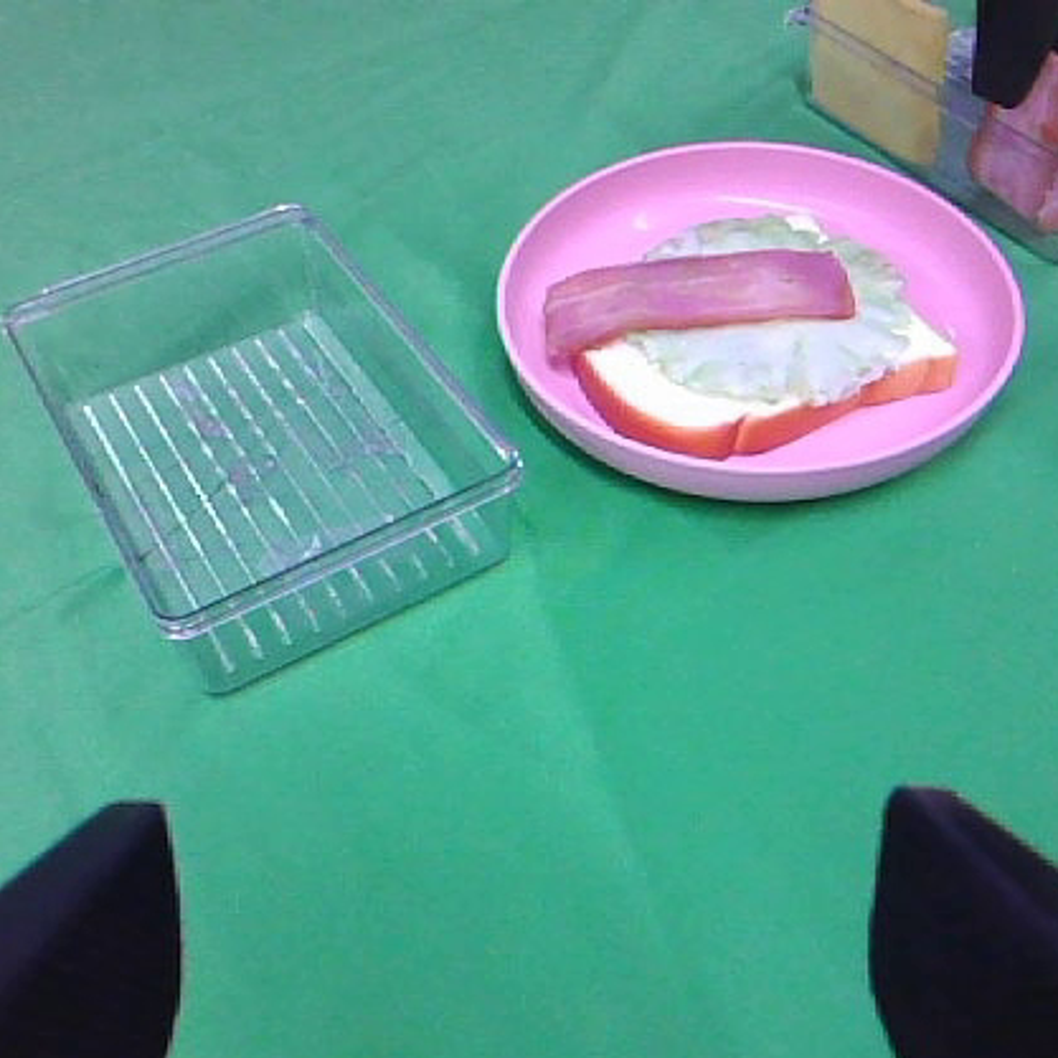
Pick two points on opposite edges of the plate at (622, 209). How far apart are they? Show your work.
Real size ≈ 20.7 cm
Edges: (498, 320), (1023, 320)
Size in pixels = 1023 - 498 = 525 px
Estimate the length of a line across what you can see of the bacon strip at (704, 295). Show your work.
Real size ≈ 12.4 cm
Edges: (546, 321), (846, 272)
Size in pixels = √((846 - 546)² + (321 - 272)²) = 304 px
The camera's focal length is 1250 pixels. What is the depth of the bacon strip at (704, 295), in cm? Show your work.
Depth = focal length × real size / size in pixels = 1250 × 12.4 / 304 = 51.0 cm
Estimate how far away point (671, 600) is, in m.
0.449
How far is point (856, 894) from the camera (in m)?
0.375
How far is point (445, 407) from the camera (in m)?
0.467
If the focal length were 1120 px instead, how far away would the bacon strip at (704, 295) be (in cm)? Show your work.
Depth = focal length × real size / size in pixels = 1120 × 12.4 / 304 = 45.7 cm
